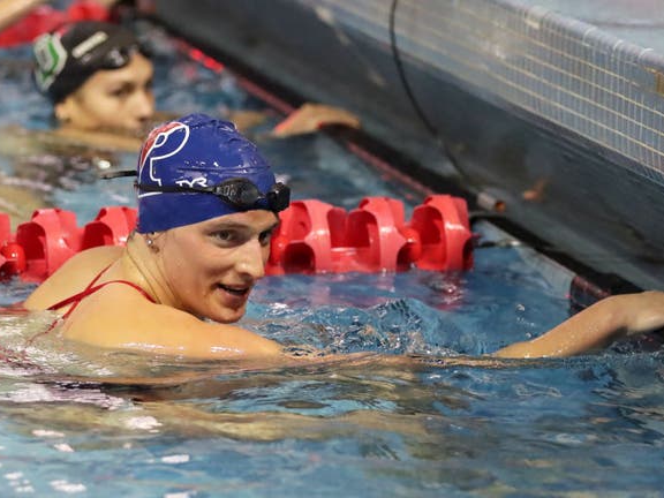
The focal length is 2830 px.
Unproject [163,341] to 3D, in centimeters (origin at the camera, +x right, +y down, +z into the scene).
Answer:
(-42, 23, 708)

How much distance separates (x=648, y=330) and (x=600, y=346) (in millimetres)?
173

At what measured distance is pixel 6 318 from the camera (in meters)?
7.96

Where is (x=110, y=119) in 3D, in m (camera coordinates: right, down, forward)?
(-1.05, -0.61, 13.41)

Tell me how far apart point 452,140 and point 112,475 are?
728cm

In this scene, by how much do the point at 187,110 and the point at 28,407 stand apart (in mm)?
8620

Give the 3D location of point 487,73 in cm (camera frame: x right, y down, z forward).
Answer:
(63, -71, 1149)

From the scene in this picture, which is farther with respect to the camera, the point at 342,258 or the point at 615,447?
the point at 342,258

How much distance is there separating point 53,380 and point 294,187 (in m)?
5.47

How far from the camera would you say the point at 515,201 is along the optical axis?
39.6 feet

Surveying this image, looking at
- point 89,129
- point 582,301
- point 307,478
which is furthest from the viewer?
point 89,129

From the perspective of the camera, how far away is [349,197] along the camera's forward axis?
12351 millimetres

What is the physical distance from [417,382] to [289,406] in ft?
1.66

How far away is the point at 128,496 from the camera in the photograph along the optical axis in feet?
20.4

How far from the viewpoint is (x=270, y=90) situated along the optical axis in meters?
15.7

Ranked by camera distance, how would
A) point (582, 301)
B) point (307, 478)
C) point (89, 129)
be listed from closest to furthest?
point (307, 478) → point (582, 301) → point (89, 129)

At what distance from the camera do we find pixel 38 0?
14.8 meters

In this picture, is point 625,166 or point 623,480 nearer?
point 623,480

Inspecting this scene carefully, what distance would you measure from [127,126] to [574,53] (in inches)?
156

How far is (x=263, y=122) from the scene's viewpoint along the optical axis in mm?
14680

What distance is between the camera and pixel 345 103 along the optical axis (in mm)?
15531

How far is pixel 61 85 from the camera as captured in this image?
13.5 metres

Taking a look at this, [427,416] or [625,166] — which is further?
[625,166]
